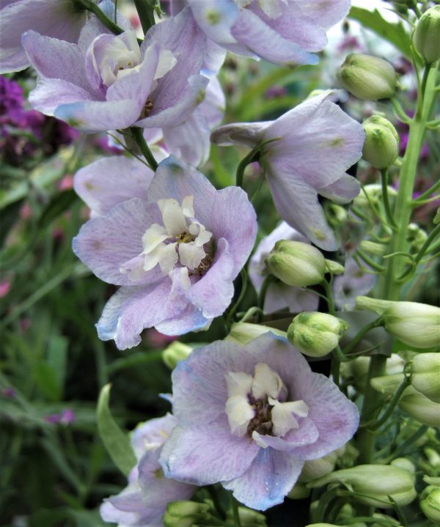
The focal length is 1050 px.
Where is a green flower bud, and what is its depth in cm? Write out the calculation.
Pixel: (374, 484)
Edge pixels: (307, 484), (415, 489)
Apparent size = √((415 − 307)² + (489 − 484)²) = 108 px
Actual size ≈ 3.2 cm
Depth = focal length × actual size ÷ apparent size = 1050 × 3.2 ÷ 108 = 31.1 cm
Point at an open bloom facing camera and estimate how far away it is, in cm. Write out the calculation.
Pixel: (253, 418)
Edge pixels: (171, 433), (353, 404)
Apparent size = √((353 − 171)² + (433 − 404)²) = 184 px
Actual size ≈ 5.3 cm
Depth = focal length × actual size ÷ apparent size = 1050 × 5.3 ÷ 184 = 30.2 cm
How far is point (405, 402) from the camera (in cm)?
30.5
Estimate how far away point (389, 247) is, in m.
0.327
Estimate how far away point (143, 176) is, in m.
0.324
